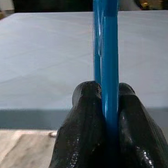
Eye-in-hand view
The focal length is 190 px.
Input: Of the spot at pixel (67, 56) and the spot at pixel (37, 77), which has the smaller depth? Format: JSON
Output: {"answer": "spot at pixel (37, 77)"}
Input: In three-dimensional space, how far apart are the spot at pixel (67, 56) and the spot at pixel (42, 110) (centimeters)? Format: JSON
Output: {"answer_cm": 18.5}
Input: Quick one: depth of the spot at pixel (115, 96) (centimeters)? Format: JSON
Output: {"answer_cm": 6.7}
Input: What depth would a depth sensor at the camera report for the spot at pixel (42, 110) (centimeters)? Format: JSON
Output: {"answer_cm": 26.4}
Input: what depth is the spot at pixel (18, 164) at
Report lengths in centimeters. Format: JSON
Output: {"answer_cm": 104.2}
